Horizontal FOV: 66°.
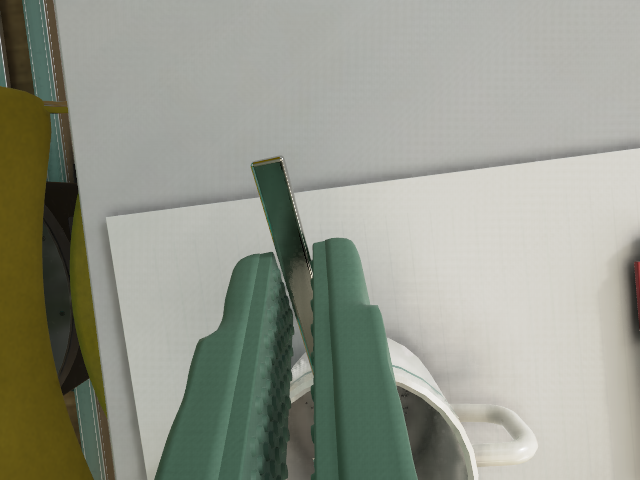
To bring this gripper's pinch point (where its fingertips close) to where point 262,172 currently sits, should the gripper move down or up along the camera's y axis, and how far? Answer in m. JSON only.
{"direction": "up", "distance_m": 0.019}

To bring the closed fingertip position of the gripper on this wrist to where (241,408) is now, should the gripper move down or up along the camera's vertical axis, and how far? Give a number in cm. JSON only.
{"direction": "down", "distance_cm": 2.4}

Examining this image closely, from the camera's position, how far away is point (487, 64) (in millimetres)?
231

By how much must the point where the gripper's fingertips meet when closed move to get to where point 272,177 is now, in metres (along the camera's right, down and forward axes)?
(-0.006, -0.018, -0.032)

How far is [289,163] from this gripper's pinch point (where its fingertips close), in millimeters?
104

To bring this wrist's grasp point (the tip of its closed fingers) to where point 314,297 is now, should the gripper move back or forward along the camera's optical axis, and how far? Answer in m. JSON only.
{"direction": "back", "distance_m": 0.043}

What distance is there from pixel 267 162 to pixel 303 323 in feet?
0.149

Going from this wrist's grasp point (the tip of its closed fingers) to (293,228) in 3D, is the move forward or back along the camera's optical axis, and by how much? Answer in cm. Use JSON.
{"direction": "back", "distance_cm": 2.6}

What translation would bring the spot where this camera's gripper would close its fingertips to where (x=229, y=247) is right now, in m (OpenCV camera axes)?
(-0.039, 0.000, 0.096)

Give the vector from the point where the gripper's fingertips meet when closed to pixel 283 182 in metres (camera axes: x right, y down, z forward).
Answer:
(-0.004, -0.017, -0.032)

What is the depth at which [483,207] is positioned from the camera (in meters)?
0.232

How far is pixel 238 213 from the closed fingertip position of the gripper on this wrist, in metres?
0.102

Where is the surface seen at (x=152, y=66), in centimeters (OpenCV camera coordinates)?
(-8.2, -8.4, 24.2)

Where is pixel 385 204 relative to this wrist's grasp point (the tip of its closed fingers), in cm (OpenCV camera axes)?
(3.6, -2.0, 8.9)

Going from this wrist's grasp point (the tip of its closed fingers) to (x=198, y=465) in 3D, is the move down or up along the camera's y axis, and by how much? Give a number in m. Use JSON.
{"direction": "down", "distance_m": 0.028}

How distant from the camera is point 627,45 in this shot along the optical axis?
22.6 centimetres

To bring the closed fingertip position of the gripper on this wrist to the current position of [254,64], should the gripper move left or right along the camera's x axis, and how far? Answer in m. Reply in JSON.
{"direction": "left", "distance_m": 0.027}

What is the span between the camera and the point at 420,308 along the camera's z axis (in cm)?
23.8
